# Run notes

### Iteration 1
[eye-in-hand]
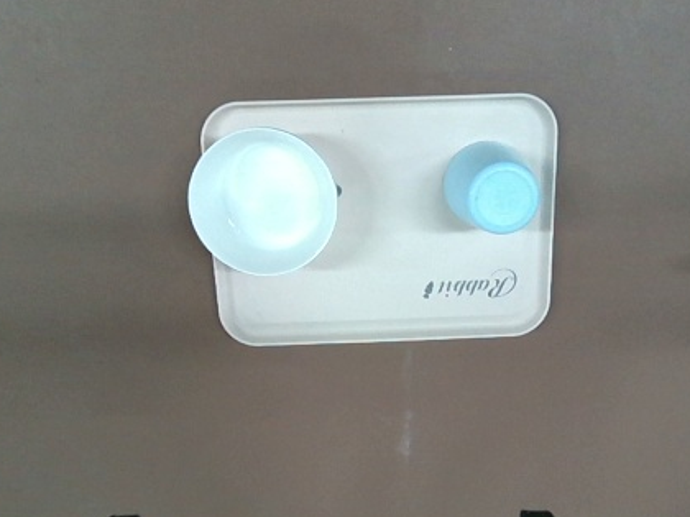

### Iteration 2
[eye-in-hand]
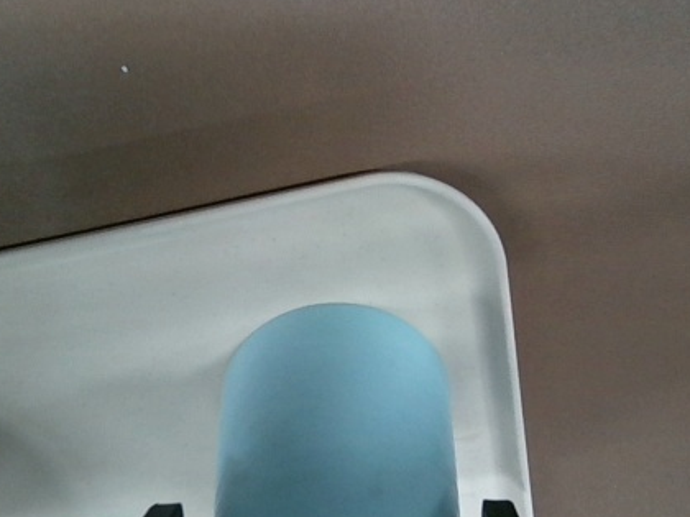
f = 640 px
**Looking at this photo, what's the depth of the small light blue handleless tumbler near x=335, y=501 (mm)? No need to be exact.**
132 mm.

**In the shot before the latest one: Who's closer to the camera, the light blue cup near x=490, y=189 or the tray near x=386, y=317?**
The light blue cup.

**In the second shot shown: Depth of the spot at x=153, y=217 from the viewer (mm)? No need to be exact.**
192 mm.

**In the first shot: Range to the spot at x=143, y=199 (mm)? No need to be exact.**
579 mm.

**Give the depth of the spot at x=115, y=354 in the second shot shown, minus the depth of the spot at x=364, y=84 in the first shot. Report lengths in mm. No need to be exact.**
-348 mm.

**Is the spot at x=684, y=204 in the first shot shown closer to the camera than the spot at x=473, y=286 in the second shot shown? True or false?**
False.

